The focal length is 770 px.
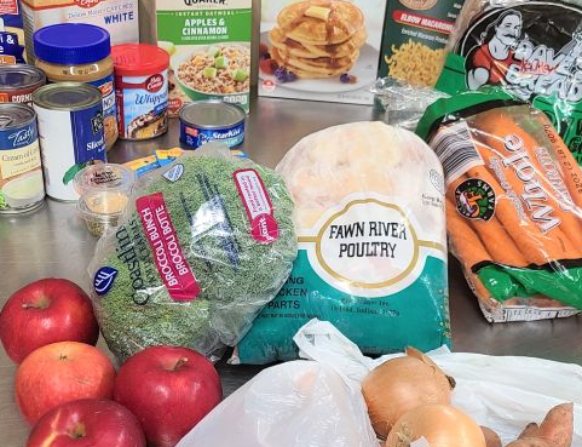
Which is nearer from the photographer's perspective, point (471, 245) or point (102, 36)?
point (471, 245)

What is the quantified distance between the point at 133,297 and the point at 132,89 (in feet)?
1.84

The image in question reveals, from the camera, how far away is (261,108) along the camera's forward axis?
1.48 meters

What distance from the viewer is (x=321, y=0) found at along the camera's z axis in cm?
139

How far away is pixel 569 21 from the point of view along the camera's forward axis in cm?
120

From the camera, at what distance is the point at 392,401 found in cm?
74

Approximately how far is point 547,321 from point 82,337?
0.59 metres

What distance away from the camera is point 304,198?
0.92 metres

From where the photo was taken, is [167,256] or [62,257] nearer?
[167,256]

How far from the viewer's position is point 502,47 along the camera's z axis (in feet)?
4.06

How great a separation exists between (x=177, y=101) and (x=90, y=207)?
384 mm

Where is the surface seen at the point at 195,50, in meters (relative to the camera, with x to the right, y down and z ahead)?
(-0.17, -0.31, 1.37)

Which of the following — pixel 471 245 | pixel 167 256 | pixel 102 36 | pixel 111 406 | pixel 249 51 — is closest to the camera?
pixel 111 406

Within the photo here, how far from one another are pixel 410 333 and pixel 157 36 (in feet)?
2.44

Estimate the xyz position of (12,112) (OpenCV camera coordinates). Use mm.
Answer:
(-393, -157, 1099)

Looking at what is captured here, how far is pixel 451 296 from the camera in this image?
1.04 meters

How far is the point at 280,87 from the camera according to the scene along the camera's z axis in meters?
1.49

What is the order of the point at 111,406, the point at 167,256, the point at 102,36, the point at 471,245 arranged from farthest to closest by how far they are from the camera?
the point at 102,36
the point at 471,245
the point at 167,256
the point at 111,406

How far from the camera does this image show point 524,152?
105cm

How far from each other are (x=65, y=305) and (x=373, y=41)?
84 centimetres

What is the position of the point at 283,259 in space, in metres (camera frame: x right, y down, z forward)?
(-0.01, 0.04, 0.86)

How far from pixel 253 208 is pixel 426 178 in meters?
0.23

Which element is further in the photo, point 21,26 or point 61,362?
point 21,26
